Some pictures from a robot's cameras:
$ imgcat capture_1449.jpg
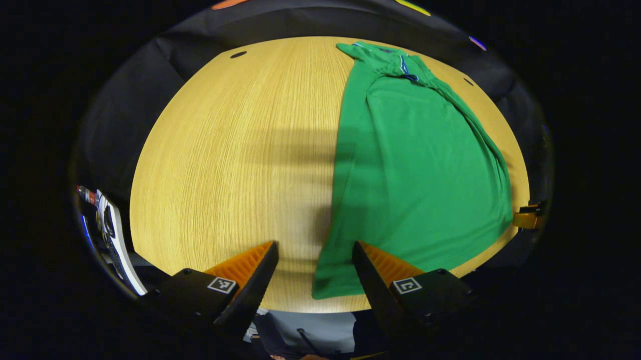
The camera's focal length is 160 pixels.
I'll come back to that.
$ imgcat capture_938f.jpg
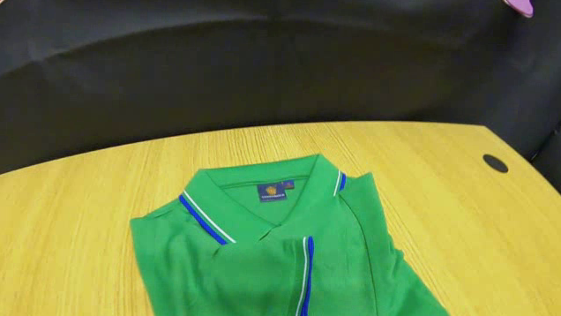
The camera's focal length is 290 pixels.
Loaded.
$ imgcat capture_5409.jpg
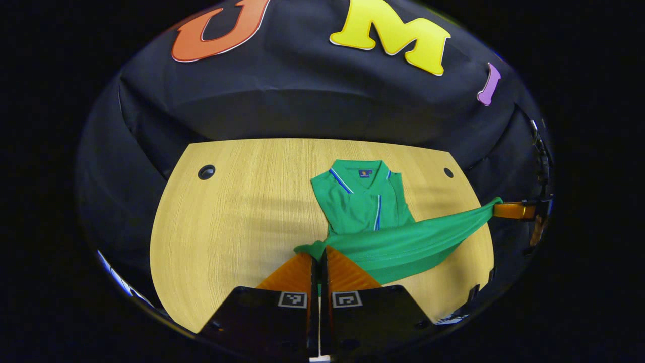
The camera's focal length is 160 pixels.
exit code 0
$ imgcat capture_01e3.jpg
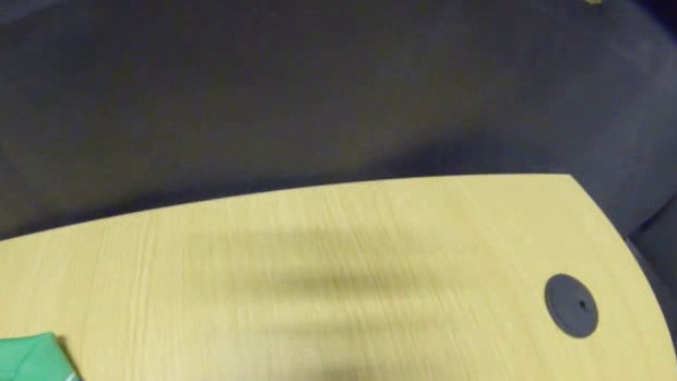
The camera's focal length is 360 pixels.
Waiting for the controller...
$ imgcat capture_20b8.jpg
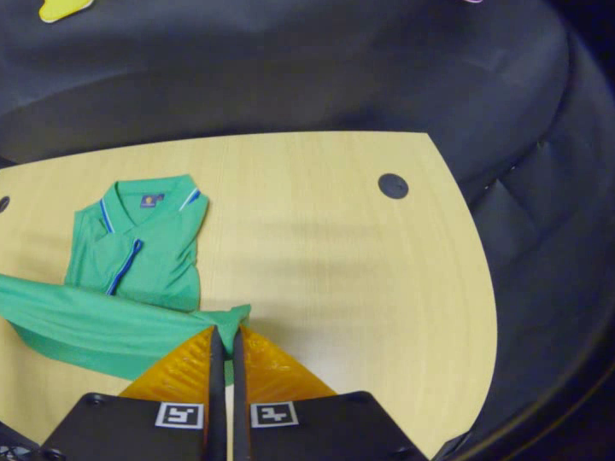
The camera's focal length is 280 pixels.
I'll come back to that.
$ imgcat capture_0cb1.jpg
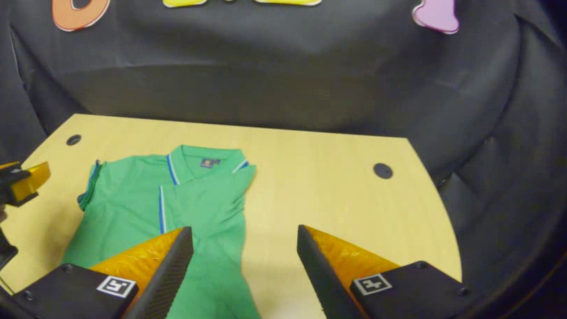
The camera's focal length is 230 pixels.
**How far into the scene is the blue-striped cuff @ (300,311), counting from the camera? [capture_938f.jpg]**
around 6.7 inches

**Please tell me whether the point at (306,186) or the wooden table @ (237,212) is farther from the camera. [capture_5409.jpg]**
the point at (306,186)

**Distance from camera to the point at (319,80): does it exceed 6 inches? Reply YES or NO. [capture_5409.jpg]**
YES

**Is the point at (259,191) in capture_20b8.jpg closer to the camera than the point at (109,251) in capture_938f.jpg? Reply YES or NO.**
NO

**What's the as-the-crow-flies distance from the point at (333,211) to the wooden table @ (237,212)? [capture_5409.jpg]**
around 7.5 inches

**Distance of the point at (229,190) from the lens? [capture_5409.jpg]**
around 12.2 inches

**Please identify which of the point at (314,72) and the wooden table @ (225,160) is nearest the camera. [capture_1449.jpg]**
the wooden table @ (225,160)

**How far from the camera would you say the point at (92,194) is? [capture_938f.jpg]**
around 11.2 inches

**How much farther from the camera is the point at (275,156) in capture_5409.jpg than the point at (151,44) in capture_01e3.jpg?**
8.4 inches

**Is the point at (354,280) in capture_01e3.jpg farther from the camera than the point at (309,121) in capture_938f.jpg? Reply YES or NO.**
NO

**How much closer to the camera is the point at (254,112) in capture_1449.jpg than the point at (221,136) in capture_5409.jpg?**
6.4 inches

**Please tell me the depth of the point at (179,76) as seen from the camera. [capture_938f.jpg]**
around 12.3 inches

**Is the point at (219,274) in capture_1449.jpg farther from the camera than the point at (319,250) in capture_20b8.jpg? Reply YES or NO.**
NO

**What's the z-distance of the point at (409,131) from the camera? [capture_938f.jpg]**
around 16.4 inches

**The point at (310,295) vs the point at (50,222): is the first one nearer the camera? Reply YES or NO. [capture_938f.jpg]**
YES

